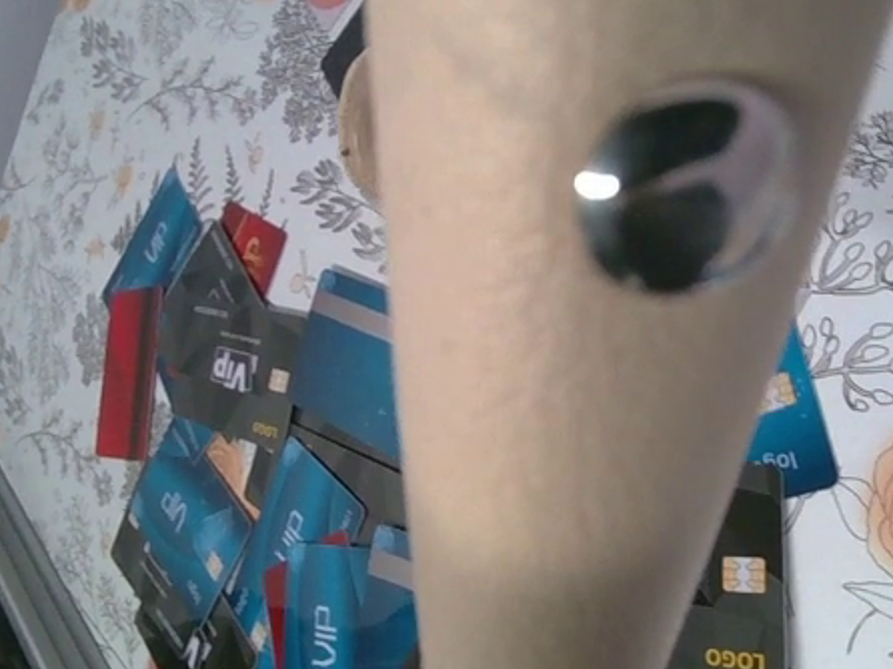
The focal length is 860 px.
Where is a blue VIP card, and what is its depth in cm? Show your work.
Position in the image: (341, 377)
Opposite edges: (333, 269), (346, 433)
Apparent size = sqrt((346 - 333)^2 + (433 - 269)^2) = 165 px
True size ≈ 6.4 cm
Distance from the camera = focal length * true size / apparent size = 860 * 6.4 / 165 = 33.4 cm
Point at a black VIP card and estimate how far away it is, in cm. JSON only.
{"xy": [729, 649], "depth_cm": 21.1}
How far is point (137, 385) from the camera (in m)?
0.421
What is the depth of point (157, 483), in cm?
39.6
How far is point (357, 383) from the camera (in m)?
0.315
